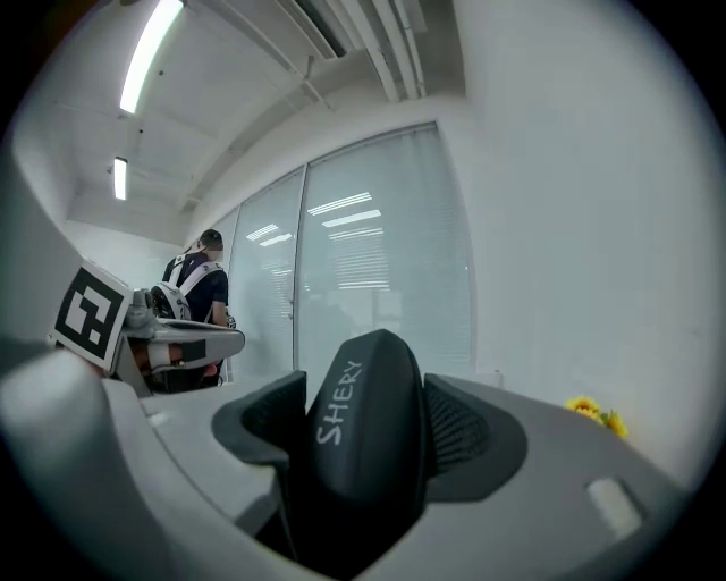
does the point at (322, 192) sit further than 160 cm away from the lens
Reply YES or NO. NO
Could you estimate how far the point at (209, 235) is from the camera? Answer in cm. 96.4 cm
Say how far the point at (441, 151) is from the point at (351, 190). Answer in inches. 24.9 in
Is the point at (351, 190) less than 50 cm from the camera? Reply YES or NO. NO
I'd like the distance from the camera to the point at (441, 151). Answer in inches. 32.5 in
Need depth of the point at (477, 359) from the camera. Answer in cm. 66.5 cm
